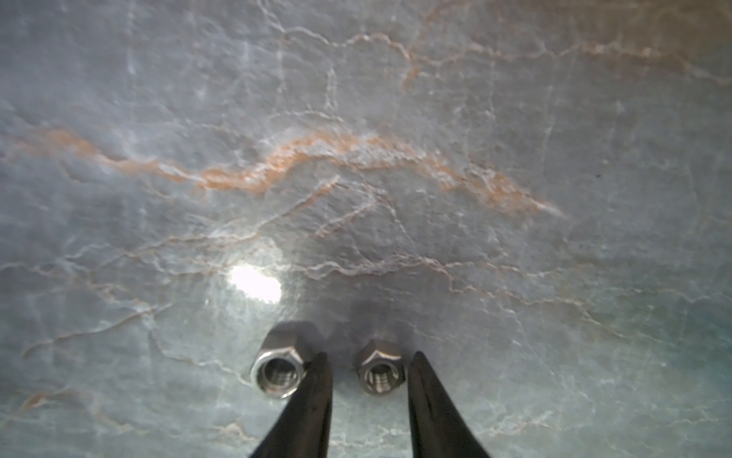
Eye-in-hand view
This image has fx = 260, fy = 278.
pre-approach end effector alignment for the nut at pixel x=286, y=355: 1.1 inches to the left, then 0.4 inches up.
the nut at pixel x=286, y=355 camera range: 3.5 inches.
